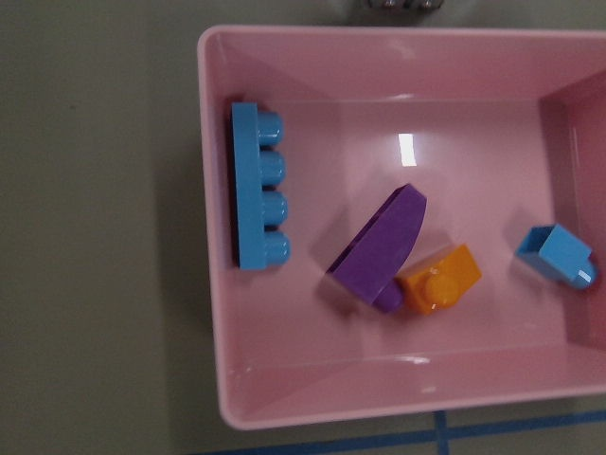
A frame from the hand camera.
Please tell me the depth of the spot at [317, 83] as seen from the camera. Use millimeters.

~326 millimeters.

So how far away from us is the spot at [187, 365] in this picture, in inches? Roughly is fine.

~13 inches.

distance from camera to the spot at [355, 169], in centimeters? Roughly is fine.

~35 centimeters.

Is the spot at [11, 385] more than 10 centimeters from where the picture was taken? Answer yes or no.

Yes.

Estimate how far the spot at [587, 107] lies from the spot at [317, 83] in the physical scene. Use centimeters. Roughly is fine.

~23 centimeters.

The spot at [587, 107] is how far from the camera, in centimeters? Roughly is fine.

~36 centimeters.

